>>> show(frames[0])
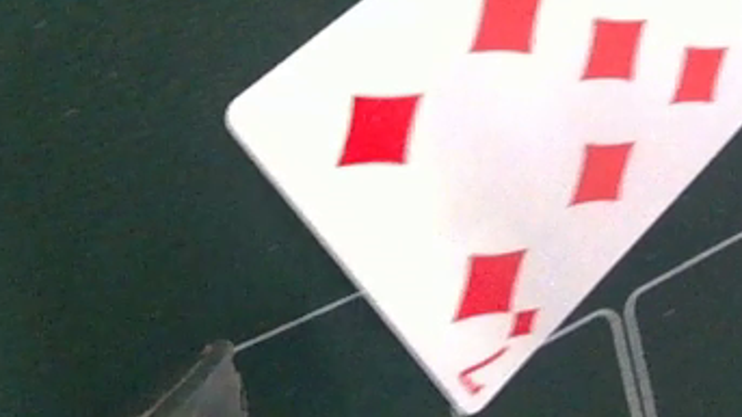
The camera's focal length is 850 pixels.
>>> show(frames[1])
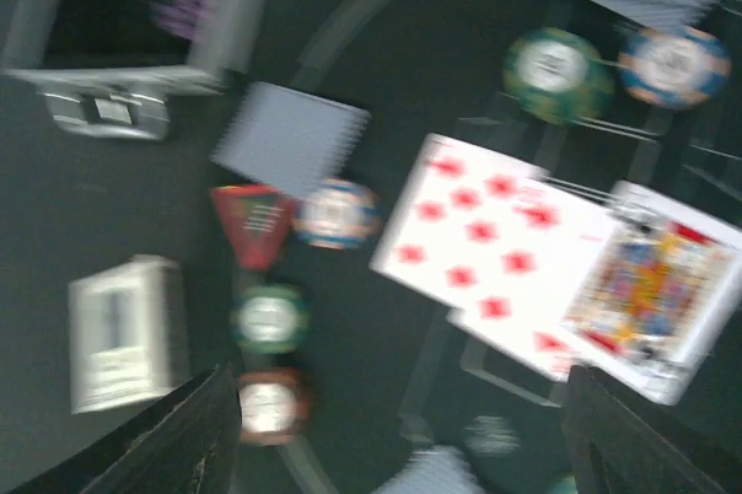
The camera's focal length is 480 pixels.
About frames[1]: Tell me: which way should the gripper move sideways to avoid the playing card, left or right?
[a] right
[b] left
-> [b] left
